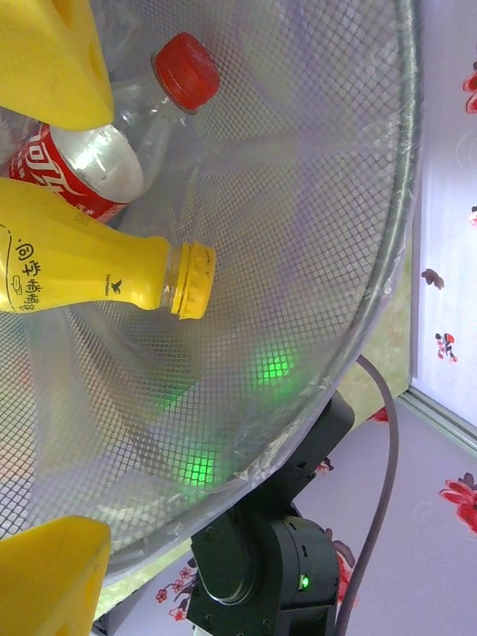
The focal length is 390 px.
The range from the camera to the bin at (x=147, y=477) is 165 millimeters.
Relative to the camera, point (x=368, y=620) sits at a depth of 591 millimeters.
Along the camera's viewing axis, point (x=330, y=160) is 175 millimeters out.
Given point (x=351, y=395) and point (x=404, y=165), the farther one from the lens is point (x=351, y=395).
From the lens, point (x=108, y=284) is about 198 millimeters away.
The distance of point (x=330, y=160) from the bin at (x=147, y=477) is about 160 millimeters.
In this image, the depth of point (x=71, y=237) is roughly 190 millimeters.
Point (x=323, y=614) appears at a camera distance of 215 millimeters.
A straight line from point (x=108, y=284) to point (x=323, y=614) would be 215 millimeters long.
